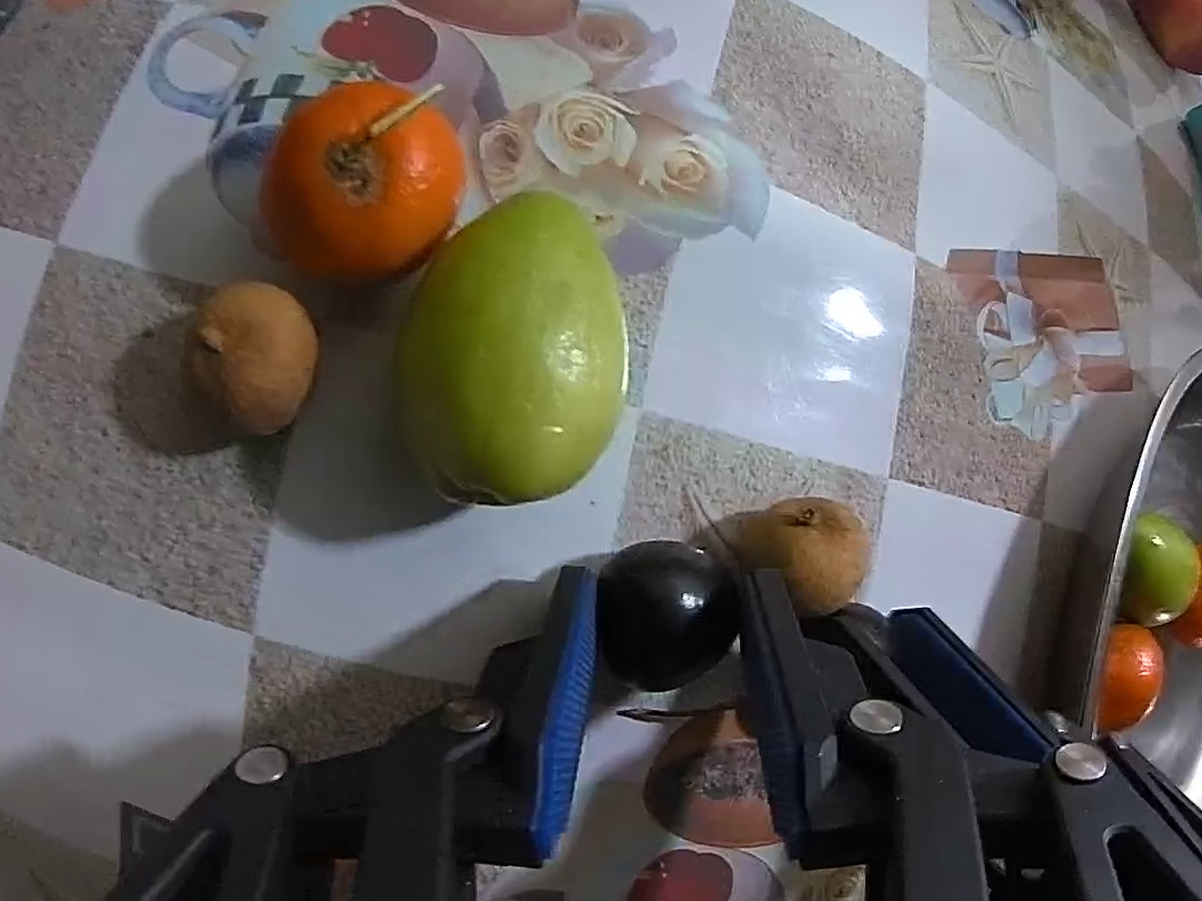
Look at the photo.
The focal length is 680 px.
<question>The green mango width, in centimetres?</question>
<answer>3.8</answer>
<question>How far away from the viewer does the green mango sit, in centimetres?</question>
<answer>9.8</answer>
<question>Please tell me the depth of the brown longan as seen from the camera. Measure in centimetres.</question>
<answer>12.9</answer>
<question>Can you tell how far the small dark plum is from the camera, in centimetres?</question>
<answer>11.7</answer>
